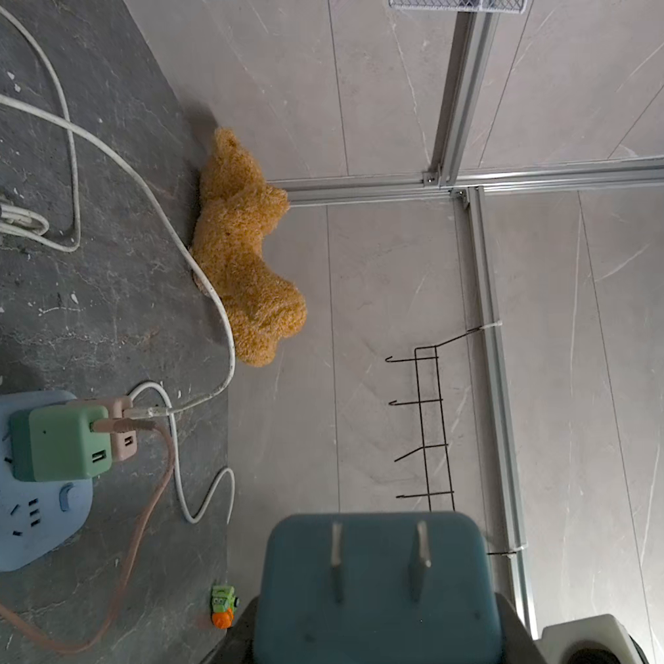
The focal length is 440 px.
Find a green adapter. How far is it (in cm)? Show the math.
Location: (58, 450)
Edges: (58, 405), (63, 480)
Size in pixels = √((63 - 58)² + (480 - 405)²) = 75 px
Actual size ≈ 4.2 cm
Distance = focal length · actual size / size in pixels = 440 · 4.2 / 75 = 24.6 cm
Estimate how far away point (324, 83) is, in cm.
63.9
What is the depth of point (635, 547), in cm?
74.1
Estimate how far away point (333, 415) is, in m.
0.802
